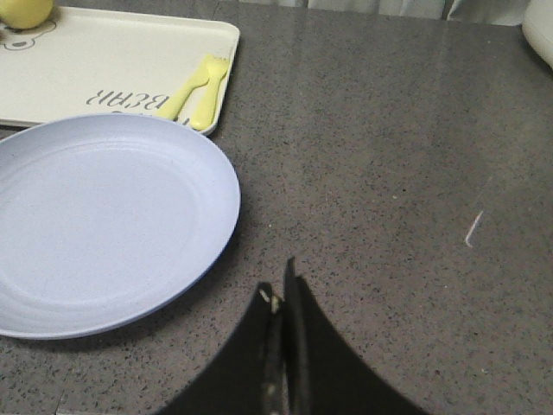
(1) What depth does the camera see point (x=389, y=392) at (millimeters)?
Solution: 66 millimeters
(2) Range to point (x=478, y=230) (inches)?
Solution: 14.7 inches
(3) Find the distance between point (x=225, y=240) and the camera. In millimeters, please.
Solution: 307 millimeters
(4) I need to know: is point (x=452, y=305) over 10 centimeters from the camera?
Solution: yes
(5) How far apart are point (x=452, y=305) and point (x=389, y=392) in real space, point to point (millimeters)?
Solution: 282 millimeters
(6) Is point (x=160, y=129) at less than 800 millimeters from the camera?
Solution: yes
